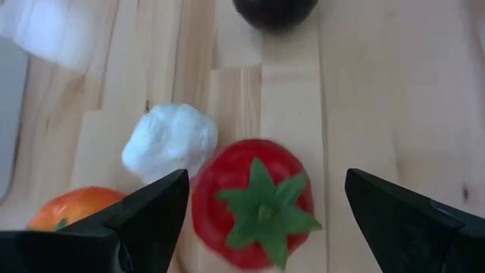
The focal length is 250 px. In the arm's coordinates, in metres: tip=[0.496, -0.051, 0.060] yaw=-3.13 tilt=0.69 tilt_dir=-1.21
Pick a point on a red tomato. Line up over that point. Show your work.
Red tomato: at (254, 204)
Where the gripper would land: (267, 182)
Error right in the image ≈ -0.006 m
Error up in the image ≈ -0.010 m
Image right, in the arm's axes = (cos(yaw), sin(yaw)) = (cos(-3.13), sin(-3.13)) = (-1.000, -0.012)
Image up, in the arm's axes = (-sin(yaw), cos(yaw)) = (0.012, -1.000)
Move = error right × image right + error up × image up = -0.006 × (-1.000, -0.012) + (-0.010) × (0.012, -1.000) = (0.006, 0.010) m
New position = tip + move = (0.496, -0.051) + (0.006, 0.010) = (0.502, -0.041) m
Distance to move = √(0.006² + 0.010²) = 0.012 m
Lined up before the move (within 0.02 m)? 0.012 < 0.02, so yes
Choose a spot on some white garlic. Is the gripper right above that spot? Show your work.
White garlic: at (168, 142)
Where the gripper would land: (267, 182)
Error right in the image ≈ -0.063 m
Error up in the image ≈ 0.027 m
Image right, in the arm's axes = (cos(yaw), sin(yaw)) = (cos(-3.13), sin(-3.13)) = (-1.000, -0.012)
Image up, in the arm's axes = (-sin(yaw), cos(yaw)) = (0.012, -1.000)
Move = error right × image right + error up × image up = -0.063 × (-1.000, -0.012) + 0.027 × (0.012, -1.000) = (0.063, -0.026) m
New position = tip + move = (0.496, -0.051) + (0.063, -0.026) = (0.559, -0.077) m
Distance to move = √(0.063² + (-0.026)²) = 0.068 m
Lined up (within 0.02 m)? 0.068 ≥ 0.02, so no
